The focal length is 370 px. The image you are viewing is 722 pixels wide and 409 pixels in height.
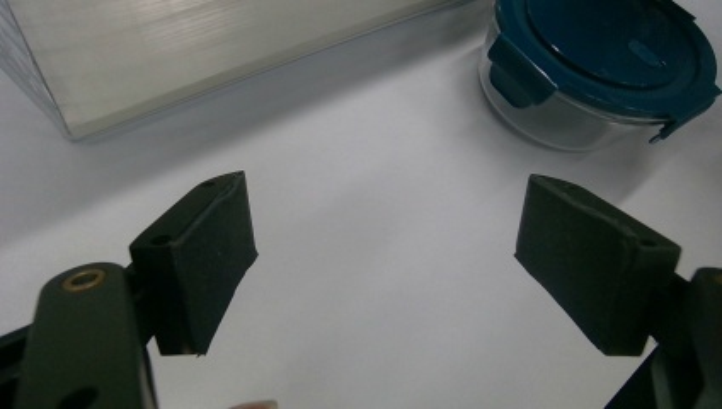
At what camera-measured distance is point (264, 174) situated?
0.768ft

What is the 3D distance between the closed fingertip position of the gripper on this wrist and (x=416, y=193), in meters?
0.141

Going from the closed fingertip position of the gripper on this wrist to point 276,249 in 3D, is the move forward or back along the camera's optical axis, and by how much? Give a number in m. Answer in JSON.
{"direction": "forward", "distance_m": 0.105}

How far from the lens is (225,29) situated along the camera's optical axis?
0.877 feet

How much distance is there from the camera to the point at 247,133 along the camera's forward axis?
0.246 metres

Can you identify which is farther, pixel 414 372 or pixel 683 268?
pixel 683 268

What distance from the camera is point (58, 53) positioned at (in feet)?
0.777

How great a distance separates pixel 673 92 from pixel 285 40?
25.6cm

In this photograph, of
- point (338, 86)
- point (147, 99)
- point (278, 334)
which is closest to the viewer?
point (278, 334)

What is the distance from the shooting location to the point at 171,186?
0.221 meters

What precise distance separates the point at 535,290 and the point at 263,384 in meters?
0.165

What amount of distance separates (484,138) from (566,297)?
204mm

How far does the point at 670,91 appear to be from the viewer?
8.75 inches

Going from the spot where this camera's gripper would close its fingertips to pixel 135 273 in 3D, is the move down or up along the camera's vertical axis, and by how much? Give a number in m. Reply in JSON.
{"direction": "down", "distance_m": 0.018}

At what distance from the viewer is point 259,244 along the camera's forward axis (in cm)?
21.3

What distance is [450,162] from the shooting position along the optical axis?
261 mm

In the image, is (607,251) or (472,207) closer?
(607,251)

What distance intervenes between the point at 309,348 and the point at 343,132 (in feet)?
0.470

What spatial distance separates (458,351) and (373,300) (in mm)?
54

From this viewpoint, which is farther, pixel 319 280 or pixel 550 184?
pixel 319 280

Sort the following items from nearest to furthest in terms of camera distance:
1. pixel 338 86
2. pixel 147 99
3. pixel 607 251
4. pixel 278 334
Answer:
pixel 607 251 → pixel 278 334 → pixel 147 99 → pixel 338 86

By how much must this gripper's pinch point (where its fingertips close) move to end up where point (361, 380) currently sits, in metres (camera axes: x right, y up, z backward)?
(-0.004, -0.094, -0.080)

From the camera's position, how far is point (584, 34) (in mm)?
231

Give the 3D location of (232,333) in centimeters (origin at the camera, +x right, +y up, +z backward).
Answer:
(-6.6, -6.6, -18.9)

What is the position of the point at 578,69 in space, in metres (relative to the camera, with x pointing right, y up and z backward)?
(0.130, 0.081, -0.219)

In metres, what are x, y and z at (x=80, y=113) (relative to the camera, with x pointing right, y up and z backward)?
(-0.169, 0.055, -0.221)
